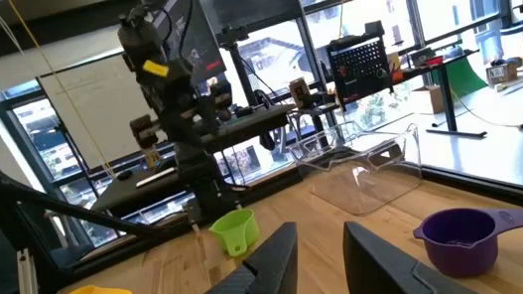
gripper pushed 51 centimetres where it points... still short of the green cup at pixel (234, 229)? Answer yes or no.
No
Left or right of the claw is the purple measuring cup at pixel (459, 231)?
Right
How deep is the purple measuring cup at pixel (459, 231) relative to the fingertips, in the gripper's pointing direction, in cm? No need to be exact. Spell it out.
Twenty-three centimetres
The green cup at pixel (234, 229) sits on which side of the fingers, left or right?
Left
